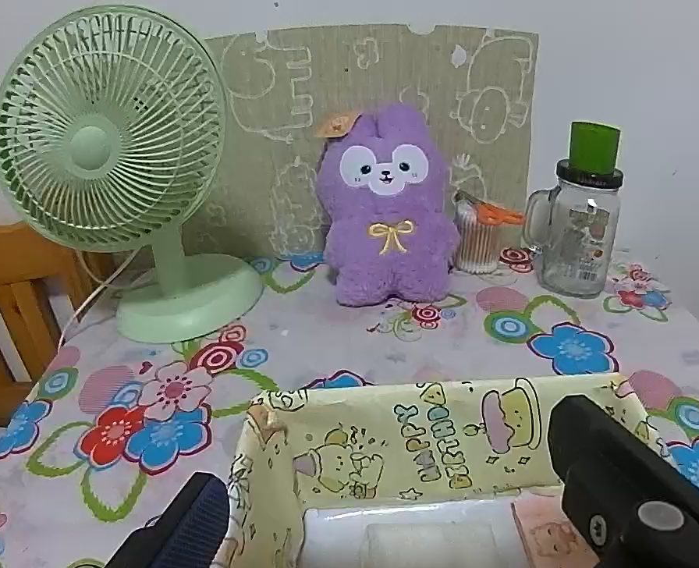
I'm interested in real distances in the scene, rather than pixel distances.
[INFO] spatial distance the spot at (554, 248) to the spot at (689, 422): 23.3 cm
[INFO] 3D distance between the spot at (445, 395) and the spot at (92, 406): 32.2 cm
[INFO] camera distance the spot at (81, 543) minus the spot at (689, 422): -5.0 cm
